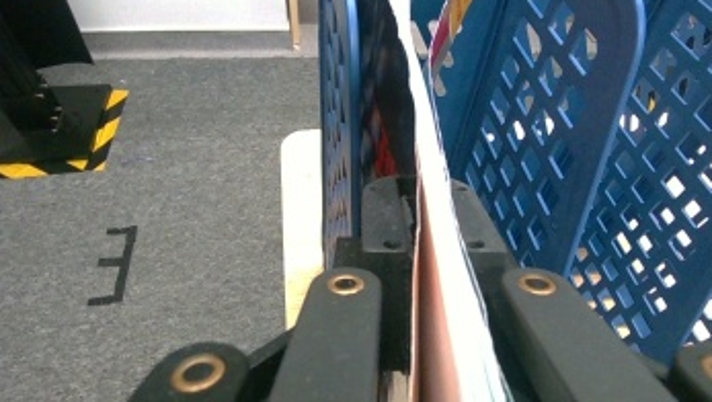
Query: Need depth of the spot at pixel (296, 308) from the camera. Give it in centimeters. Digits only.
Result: 35.2
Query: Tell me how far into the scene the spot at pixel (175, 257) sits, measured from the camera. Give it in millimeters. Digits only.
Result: 1069
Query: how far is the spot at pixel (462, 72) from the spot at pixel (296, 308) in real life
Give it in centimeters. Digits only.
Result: 22.1
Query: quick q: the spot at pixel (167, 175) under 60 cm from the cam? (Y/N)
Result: N
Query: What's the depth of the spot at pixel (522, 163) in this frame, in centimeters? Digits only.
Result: 19.8
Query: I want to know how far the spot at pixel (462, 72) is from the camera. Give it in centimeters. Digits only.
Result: 22.7
